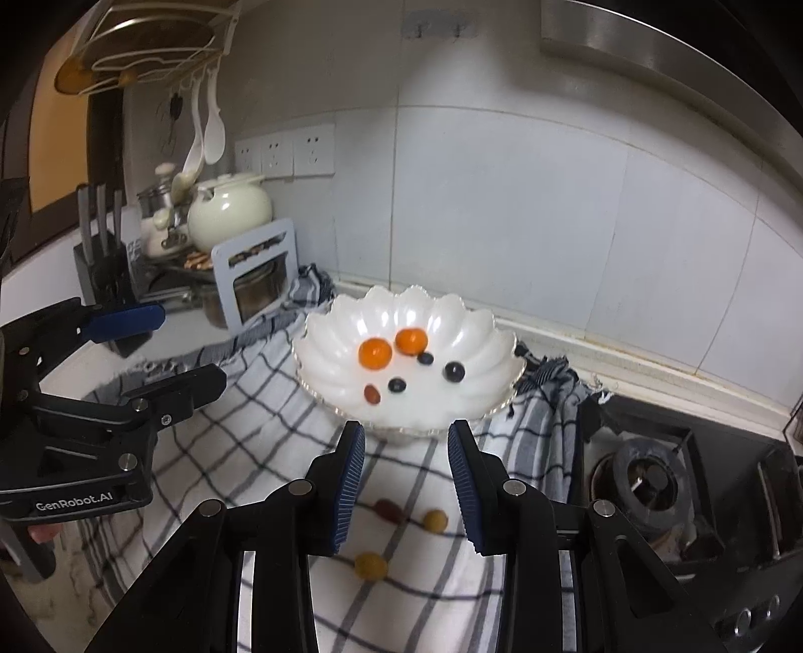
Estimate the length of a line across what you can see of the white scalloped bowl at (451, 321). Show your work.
Real size ≈ 27.0 cm
Edges: (295, 362), (526, 362)
Size in pixels = 526 − 295 = 231 px
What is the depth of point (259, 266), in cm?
47.4
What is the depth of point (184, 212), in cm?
44.4
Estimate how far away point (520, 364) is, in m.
0.348
